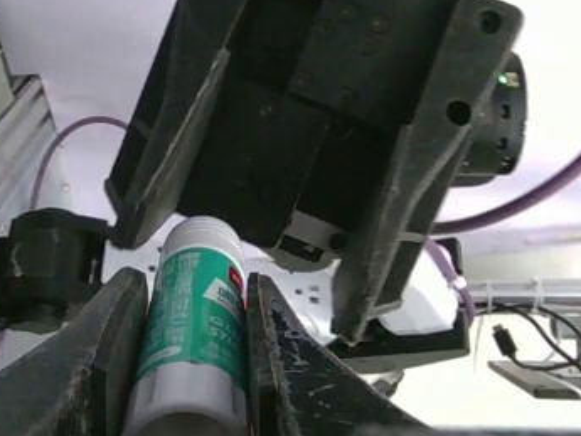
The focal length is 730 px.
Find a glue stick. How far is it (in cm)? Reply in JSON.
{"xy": [174, 420], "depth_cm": 7.7}
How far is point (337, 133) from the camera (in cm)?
24.5
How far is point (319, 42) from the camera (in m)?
0.236
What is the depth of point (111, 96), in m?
0.806
